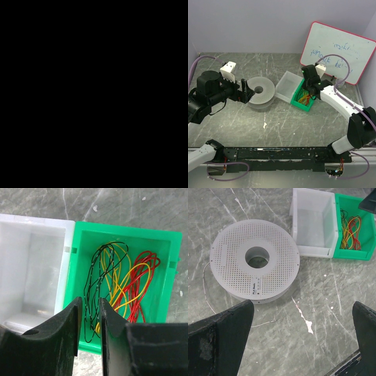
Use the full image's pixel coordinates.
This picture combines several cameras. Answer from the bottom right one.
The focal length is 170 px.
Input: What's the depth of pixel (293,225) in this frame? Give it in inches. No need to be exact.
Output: 17
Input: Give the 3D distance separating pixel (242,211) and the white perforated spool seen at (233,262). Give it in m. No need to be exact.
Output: 0.19
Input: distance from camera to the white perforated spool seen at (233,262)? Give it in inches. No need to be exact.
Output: 16
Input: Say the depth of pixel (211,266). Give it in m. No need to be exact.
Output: 0.39
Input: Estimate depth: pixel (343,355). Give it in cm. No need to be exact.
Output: 43
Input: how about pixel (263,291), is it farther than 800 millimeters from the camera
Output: No.
